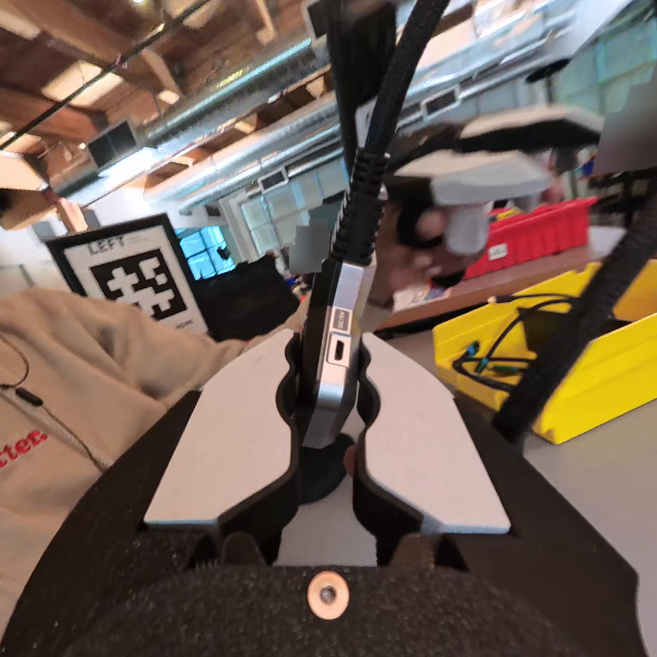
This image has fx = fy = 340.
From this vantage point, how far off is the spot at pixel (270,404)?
Depth: 9 centimeters.
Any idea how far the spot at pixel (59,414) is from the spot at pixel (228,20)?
Roughly 471 centimeters in a straight line.
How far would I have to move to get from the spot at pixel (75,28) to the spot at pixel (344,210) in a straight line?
Roughly 421 centimeters in a straight line.
